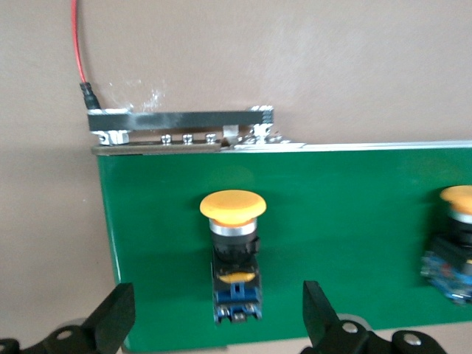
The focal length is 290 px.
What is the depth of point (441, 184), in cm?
20.2
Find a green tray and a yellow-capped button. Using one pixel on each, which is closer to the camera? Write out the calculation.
Green tray: at (348, 221), depth ≈ 20.2 cm
Yellow-capped button: at (231, 206), depth ≈ 16.9 cm
Compare the depths: 16.9 < 20.2
Closer: yellow-capped button
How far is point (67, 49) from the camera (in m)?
0.219
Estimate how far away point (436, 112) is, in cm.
26.4
